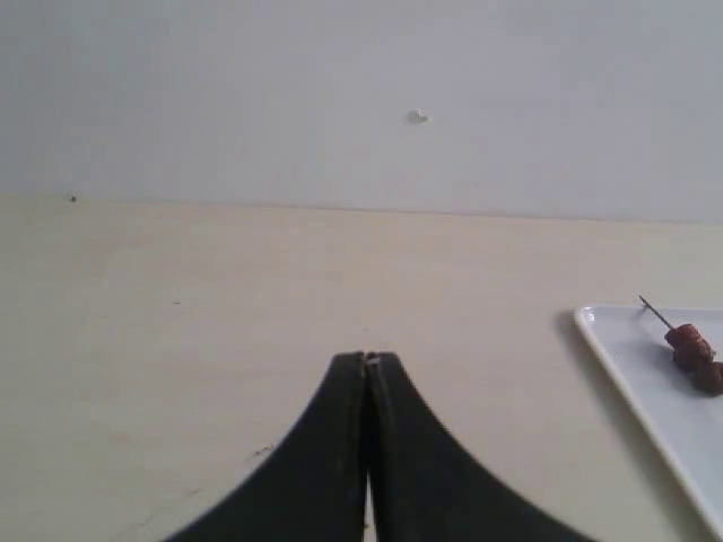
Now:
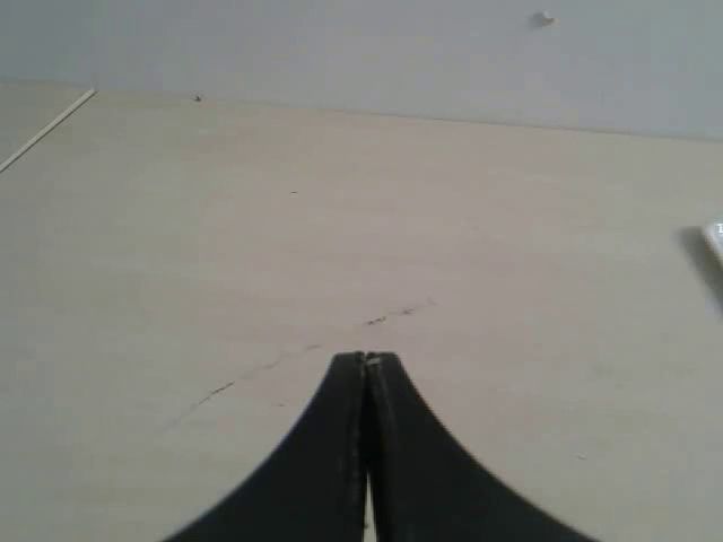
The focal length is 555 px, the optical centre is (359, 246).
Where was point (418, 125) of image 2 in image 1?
[308, 217]
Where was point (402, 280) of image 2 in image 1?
[291, 397]
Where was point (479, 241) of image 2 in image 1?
[369, 343]
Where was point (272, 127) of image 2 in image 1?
[156, 226]
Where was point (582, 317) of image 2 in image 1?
[470, 421]
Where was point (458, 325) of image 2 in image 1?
hidden
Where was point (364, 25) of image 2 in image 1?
[247, 124]
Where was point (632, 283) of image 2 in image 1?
[514, 378]
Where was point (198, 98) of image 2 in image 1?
[73, 198]
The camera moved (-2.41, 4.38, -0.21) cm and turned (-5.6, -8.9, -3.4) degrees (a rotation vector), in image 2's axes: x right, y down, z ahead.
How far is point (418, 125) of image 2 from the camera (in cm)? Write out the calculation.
Match in image 1: (308, 217)
Lens distortion: small
Corrected for the turn = (308, 217) rotated by (5.6, 8.9, 3.4) degrees = (398, 162)
Disparity in y = 162 - 125 = 37 px
Pixels from centre = 162 - 246 = -84 px
Depth = (focal length × move down - pixels from centre × move ahead) / disparity = (555 × 4.38 - (-84) × (-0.21)) / 37 = (2430.9 - 17.64) / 37 = 2413.26 / 37 = 65.2 cm
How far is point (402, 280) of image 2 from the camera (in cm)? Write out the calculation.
Match in image 1: (291, 397)
Lens distortion: small
Corrected for the turn = (291, 397) rotated by (5.6, 8.9, 3.4) degrees = (371, 337)
Disparity in y = 337 - 280 = 57 px
Pixels from centre = 337 - 246 = 91 px
Depth = (focal length × move down - pixels from centre × move ahead) / disparity = (555 × 4.38 - 91 × (-0.21)) / 57 = (2430.9 - (-19.11)) / 57 = 2450.01 / 57 = 43.0 cm
